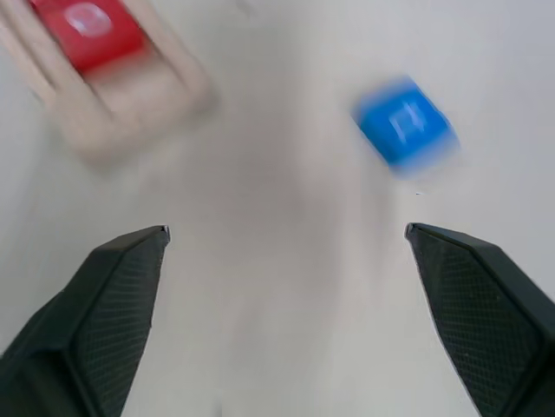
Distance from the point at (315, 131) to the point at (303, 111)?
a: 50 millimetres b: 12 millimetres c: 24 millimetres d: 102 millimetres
b

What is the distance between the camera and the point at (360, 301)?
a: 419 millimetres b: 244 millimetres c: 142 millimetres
c

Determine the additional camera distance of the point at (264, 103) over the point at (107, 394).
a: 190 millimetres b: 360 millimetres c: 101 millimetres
c

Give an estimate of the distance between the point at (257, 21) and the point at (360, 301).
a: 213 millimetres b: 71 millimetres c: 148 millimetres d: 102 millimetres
c

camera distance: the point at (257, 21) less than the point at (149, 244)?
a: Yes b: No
b

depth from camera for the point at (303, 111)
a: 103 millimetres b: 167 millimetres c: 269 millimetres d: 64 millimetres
b

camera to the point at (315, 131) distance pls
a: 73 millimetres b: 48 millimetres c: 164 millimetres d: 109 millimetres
c

